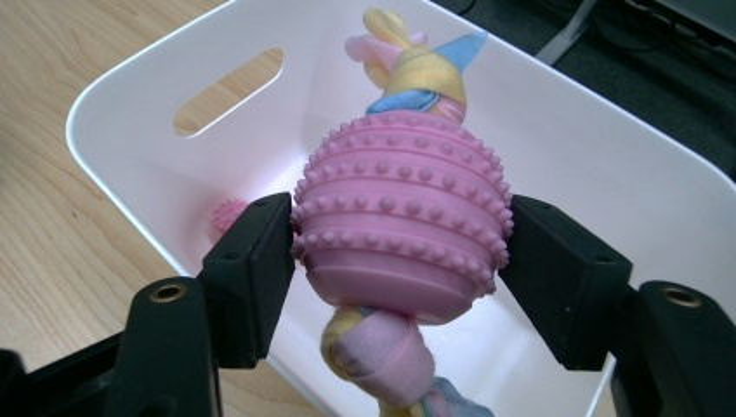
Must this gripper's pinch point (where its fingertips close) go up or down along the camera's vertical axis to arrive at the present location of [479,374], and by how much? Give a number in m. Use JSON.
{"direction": "down", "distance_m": 0.105}

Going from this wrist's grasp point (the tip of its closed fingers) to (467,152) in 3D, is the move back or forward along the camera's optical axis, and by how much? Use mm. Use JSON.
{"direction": "back", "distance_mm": 36}

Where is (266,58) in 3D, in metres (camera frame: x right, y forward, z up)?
(-0.102, 0.381, 0.152)

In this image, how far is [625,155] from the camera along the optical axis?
189mm

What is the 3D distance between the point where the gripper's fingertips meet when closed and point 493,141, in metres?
0.150

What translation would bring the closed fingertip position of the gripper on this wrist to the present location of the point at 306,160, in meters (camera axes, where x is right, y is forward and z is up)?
(-0.060, 0.208, 0.047)

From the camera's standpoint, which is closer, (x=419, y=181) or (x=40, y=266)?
(x=419, y=181)

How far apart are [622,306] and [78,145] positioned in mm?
187

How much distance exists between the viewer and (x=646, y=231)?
19.8 cm

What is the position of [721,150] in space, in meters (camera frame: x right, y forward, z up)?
(1.181, 1.252, 0.193)

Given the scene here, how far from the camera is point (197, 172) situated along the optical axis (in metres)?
0.241

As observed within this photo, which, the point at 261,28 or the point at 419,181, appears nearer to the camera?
the point at 419,181

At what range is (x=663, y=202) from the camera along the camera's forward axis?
0.187 metres

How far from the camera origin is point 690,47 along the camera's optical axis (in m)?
1.492

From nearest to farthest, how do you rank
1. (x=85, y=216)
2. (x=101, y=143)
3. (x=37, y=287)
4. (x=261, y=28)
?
(x=101, y=143), (x=261, y=28), (x=37, y=287), (x=85, y=216)

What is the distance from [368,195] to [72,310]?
28.3 cm

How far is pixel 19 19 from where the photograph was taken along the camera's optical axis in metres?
0.379

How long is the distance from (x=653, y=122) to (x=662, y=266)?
1.410 metres

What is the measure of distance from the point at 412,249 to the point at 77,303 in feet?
0.948

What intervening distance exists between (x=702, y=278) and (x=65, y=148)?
0.440 meters

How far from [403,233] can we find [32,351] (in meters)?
0.296

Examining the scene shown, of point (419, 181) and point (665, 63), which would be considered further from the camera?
point (665, 63)

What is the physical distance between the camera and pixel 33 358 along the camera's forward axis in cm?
24.1

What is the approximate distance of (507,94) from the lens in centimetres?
21.0

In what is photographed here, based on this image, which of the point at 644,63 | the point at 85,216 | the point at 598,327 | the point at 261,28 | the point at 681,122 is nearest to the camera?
the point at 598,327

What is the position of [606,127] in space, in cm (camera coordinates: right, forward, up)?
(12.0, 18.7, 4.0)

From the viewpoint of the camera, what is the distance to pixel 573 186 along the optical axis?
0.217 meters
